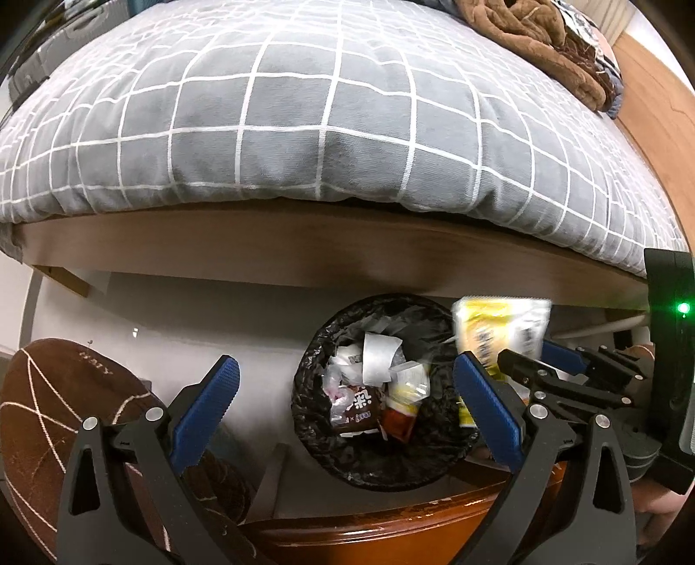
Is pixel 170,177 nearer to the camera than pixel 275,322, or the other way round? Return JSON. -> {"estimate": "pixel 170,177"}
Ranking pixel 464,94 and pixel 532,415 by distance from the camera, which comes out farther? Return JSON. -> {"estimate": "pixel 464,94"}
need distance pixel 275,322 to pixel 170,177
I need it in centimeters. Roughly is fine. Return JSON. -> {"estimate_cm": 48}
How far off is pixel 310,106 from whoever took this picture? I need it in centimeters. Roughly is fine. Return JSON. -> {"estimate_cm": 12}
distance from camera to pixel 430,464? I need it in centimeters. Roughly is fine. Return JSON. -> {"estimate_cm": 31}
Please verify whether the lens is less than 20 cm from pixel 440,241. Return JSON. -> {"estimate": false}
